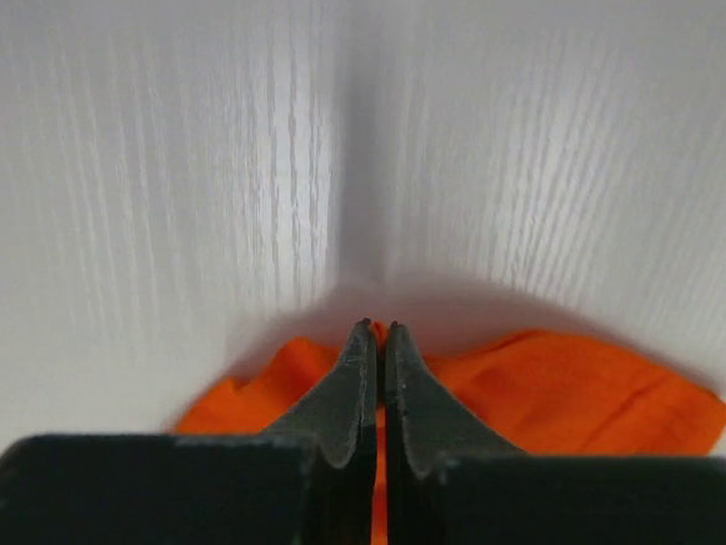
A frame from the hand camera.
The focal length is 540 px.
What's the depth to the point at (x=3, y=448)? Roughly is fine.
21 centimetres

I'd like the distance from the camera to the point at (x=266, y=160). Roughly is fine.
15 centimetres

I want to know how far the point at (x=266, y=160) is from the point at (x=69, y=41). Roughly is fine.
6 centimetres

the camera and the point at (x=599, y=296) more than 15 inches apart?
No

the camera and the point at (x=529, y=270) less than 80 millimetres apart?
No

